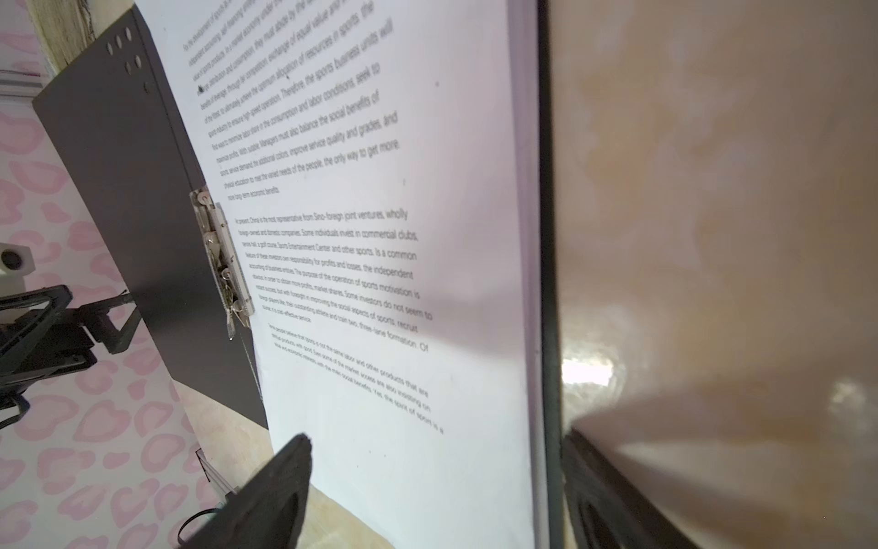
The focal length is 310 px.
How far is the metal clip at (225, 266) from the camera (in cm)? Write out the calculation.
True span: about 8.7 cm
Edge pixels: (203, 187), (241, 323)
Span in pixels = sqrt((241 - 203)^2 + (323 - 187)^2) = 141 px
Depth = focal length * true span / span in pixels = 310 * 8.7 / 141 = 19.1 cm
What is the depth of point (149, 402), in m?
0.647
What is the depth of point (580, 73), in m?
0.061
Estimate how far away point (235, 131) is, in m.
0.144
